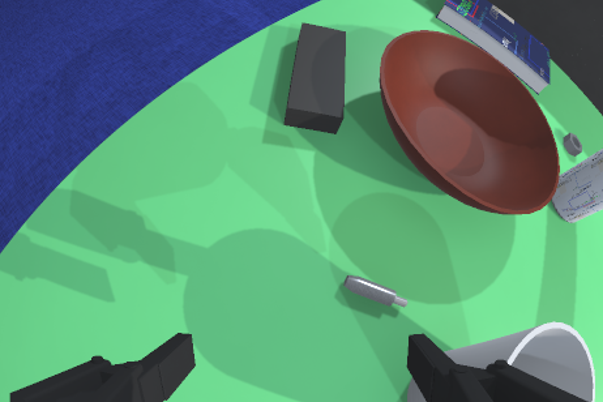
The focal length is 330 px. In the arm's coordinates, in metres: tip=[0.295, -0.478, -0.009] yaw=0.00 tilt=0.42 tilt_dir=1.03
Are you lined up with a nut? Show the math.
Nut: pixel (572, 144)
Spot straight below the gripper: (283, 349)
Gap right in the image ≈ 0.346 m
Gap up in the image ≈ 0.203 m
Image right, in the arm's axes = (cos(yaw), sin(yaw)) = (cos(0.00), sin(0.00)) = (1.000, 0.000)
Image up, in the arm's axes = (-sin(yaw), cos(yaw)) = (0.000, 1.000)
Move = gap right × image right + gap up × image up = 0.346 × (1.000, 0.000) + 0.203 × (0.000, 1.000) = (0.346, 0.203) m
Target = tip + move = (0.295, -0.478) + (0.346, 0.203) = (0.641, -0.275) m
Length of the move = √(0.346² + 0.203²) = 0.401 m
Lined up (within 0.02 m)? 0.401 ≥ 0.02, so no
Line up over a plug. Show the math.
Plug: pixel (373, 291)
Spot straight below the gripper: (283, 349)
Gap right in the image ≈ 0.055 m
Gap up in the image ≈ 0.034 m
Image right, in the arm's axes = (cos(yaw), sin(yaw)) = (cos(0.00), sin(0.00)) = (1.000, 0.000)
Image up, in the arm's axes = (-sin(yaw), cos(yaw)) = (0.000, 1.000)
Move = gap right × image right + gap up × image up = 0.055 × (1.000, 0.000) + 0.034 × (0.000, 1.000) = (0.055, 0.034) m
Target = tip + move = (0.295, -0.478) + (0.055, 0.034) = (0.350, -0.444) m
Length of the move = √(0.055² + 0.034²) = 0.065 m
Lined up already (within 0.02 m)? 0.065 ≥ 0.02, so no
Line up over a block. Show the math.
Block: pixel (317, 80)
Spot straight below the gripper: (283, 349)
Gap right in the image ≈ 0.019 m
Gap up in the image ≈ 0.189 m
Image right, in the arm's axes = (cos(yaw), sin(yaw)) = (cos(0.00), sin(0.00)) = (1.000, 0.000)
Image up, in the arm's axes = (-sin(yaw), cos(yaw)) = (0.000, 1.000)
Move = gap right × image right + gap up × image up = 0.019 × (1.000, 0.000) + 0.189 × (0.000, 1.000) = (0.019, 0.189) m
Target = tip + move = (0.295, -0.478) + (0.019, 0.189) = (0.314, -0.289) m
Length of the move = √(0.019² + 0.189²) = 0.190 m
Lined up already (within 0.02 m)? 0.190 ≥ 0.02, so no
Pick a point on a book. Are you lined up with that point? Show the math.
Book: pixel (497, 35)
Spot straight below the gripper: (283, 349)
Gap right in the image ≈ 0.258 m
Gap up in the image ≈ 0.347 m
Image right, in the arm's axes = (cos(yaw), sin(yaw)) = (cos(0.00), sin(0.00)) = (1.000, 0.000)
Image up, in the arm's axes = (-sin(yaw), cos(yaw)) = (0.000, 1.000)
Move = gap right × image right + gap up × image up = 0.258 × (1.000, 0.000) + 0.347 × (0.000, 1.000) = (0.258, 0.347) m
Target = tip + move = (0.295, -0.478) + (0.258, 0.347) = (0.553, -0.131) m
Length of the move = √(0.258² + 0.347²) = 0.432 m
Lined up (within 0.02 m)? 0.432 ≥ 0.02, so no
